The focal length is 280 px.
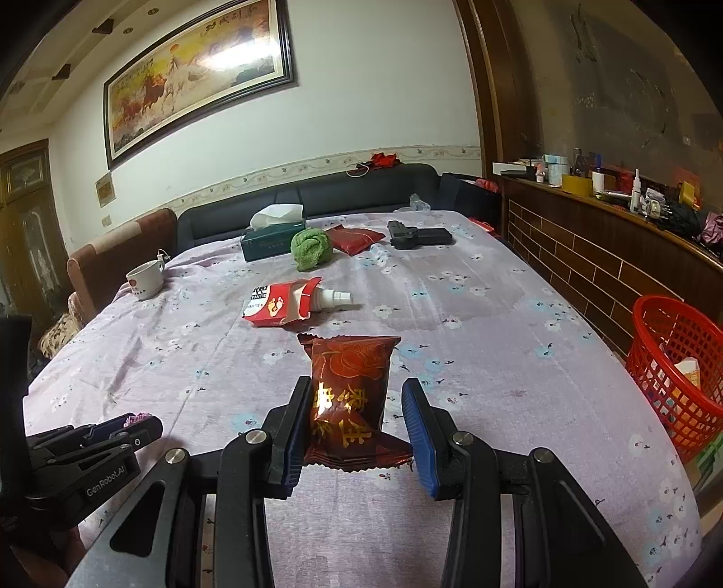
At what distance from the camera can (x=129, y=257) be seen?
4.321ft

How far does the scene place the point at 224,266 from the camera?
0.559 meters

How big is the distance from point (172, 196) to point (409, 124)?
1833mm

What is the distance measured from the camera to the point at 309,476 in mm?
153

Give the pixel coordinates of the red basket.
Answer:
(673, 362)

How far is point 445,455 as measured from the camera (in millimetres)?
69

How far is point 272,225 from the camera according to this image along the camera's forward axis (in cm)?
56.3

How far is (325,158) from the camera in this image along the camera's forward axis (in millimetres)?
1586

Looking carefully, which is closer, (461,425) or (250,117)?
(461,425)

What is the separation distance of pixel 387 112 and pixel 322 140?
46.0 centimetres

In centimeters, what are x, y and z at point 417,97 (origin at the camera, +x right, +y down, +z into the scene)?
(38.7, -136.3, 133.6)

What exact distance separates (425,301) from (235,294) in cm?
29.3

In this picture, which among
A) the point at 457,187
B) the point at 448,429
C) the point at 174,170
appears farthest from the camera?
the point at 174,170

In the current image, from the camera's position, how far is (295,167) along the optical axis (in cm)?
161.8

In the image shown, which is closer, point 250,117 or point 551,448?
point 551,448

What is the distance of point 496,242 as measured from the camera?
1.520 feet

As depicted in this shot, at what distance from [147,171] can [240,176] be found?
0.947 m

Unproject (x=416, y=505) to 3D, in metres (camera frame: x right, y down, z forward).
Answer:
(0.034, 0.110, 0.128)
